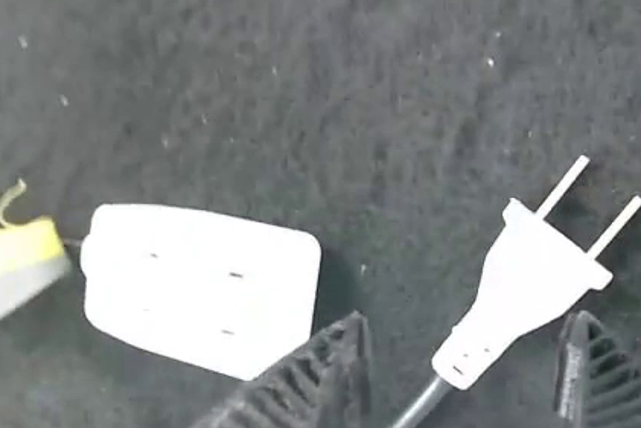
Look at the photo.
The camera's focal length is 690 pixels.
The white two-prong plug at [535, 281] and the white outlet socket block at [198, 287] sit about 69 mm from each other.
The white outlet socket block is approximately 32 mm in width.
